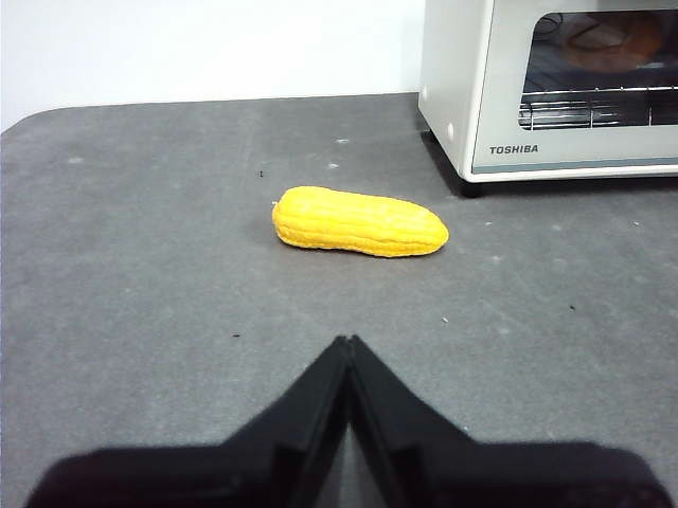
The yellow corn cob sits 35.7 centimeters from the camera.
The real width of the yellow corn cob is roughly 4.2 centimeters.
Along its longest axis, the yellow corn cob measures 13.4 centimeters.
